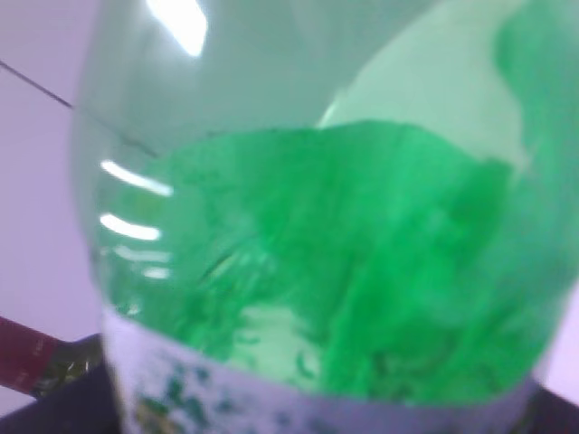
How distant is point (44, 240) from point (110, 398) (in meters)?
0.32

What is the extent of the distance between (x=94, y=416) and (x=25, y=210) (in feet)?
1.05

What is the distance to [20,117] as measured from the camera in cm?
31.5

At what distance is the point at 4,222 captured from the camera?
337 millimetres

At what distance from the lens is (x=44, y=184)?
0.33 metres

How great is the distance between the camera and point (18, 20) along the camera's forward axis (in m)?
0.30

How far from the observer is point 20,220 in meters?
0.34

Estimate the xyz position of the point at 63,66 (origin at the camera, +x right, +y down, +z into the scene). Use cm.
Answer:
(-15.6, -9.4, 30.6)

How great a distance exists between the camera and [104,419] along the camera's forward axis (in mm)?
64

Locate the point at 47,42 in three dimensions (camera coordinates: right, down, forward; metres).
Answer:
(-0.166, -0.110, 0.303)

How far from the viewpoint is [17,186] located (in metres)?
0.33

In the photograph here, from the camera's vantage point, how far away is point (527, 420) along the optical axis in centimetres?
6.4

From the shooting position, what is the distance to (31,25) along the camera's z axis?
29.8cm

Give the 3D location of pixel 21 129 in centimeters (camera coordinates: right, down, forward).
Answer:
(-19.2, -5.3, 31.8)

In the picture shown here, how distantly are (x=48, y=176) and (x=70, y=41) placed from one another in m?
0.10
